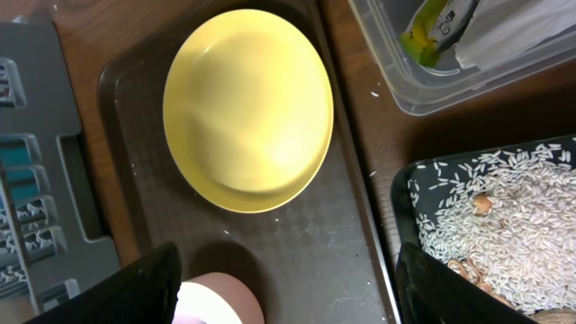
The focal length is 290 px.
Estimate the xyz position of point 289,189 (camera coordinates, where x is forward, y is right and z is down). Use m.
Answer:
(0.272, 0.004, 0.027)

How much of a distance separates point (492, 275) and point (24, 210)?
1.569ft

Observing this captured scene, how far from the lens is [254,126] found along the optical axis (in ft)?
0.930

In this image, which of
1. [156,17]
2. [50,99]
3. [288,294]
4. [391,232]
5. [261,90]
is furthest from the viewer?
[50,99]

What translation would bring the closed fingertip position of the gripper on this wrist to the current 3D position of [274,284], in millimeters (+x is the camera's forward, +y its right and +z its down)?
(206, -10, 93)

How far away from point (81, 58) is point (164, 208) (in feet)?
0.774

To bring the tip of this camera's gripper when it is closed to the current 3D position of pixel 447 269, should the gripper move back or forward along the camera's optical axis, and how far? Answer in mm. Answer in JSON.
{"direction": "back", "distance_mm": 21}

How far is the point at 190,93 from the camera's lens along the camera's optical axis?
0.305 meters

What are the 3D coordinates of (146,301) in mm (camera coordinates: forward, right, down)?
(75, -36, 36)

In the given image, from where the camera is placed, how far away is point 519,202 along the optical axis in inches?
7.88

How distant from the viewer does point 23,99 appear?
361mm

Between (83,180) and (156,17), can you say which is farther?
(83,180)

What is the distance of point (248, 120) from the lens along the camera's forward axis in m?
0.285

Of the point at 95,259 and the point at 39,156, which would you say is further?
the point at 95,259

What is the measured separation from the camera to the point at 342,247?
0.863 ft

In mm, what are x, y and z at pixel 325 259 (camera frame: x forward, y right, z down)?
(272, 37, 92)

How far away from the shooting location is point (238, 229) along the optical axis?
311 millimetres

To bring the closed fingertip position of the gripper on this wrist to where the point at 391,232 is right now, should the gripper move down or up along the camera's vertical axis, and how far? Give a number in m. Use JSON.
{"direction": "down", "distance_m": 0.026}

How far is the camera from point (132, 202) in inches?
14.81

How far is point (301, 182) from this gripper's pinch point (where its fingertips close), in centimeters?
16.9

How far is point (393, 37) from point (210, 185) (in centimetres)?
21.9

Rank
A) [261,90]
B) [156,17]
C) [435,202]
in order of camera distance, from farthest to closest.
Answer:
[156,17] → [261,90] → [435,202]

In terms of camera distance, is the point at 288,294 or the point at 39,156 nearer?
the point at 288,294

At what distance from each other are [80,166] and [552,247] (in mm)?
513

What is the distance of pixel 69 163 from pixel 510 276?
19.49 inches

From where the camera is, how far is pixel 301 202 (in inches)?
10.81

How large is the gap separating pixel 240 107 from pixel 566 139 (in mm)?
249
